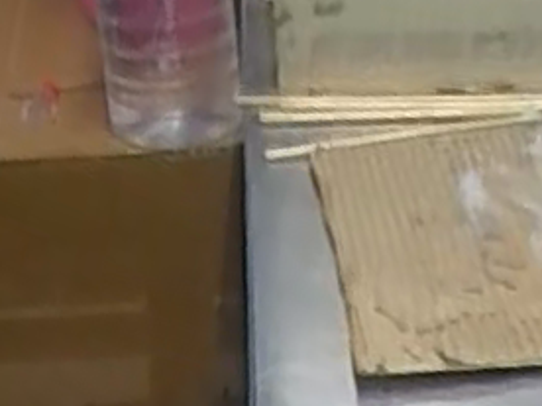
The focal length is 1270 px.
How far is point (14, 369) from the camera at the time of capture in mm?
998

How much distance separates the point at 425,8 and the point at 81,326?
15.76 inches

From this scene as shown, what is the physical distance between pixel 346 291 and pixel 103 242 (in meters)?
0.290

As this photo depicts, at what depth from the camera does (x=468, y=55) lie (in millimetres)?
721

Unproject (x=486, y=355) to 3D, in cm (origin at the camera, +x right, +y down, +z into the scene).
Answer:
(9.3, 6.6, 55.1)

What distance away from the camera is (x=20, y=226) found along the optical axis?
0.864 metres

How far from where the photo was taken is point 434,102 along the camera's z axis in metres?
0.726

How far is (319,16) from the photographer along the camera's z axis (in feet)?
2.322

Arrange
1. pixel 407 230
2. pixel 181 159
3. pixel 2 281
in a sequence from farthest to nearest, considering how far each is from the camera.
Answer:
pixel 2 281, pixel 181 159, pixel 407 230

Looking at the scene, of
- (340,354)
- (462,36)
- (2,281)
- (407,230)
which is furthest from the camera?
(2,281)

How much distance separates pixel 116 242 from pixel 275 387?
310mm

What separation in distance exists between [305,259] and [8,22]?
1.444 ft

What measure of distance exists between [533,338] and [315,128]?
0.204 m

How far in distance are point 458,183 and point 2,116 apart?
37.4cm

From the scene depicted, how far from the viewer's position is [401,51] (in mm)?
714

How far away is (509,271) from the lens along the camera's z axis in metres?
0.601

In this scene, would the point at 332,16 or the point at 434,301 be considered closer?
the point at 434,301

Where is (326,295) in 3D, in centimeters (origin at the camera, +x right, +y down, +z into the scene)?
(2.6, 4.3, 59.9)

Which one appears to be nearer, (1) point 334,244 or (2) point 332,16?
(1) point 334,244

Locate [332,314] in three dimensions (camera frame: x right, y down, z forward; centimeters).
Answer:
(2.9, 5.2, 58.9)

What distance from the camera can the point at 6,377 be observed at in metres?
1.002

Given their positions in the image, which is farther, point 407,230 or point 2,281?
point 2,281

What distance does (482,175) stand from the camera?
676 millimetres
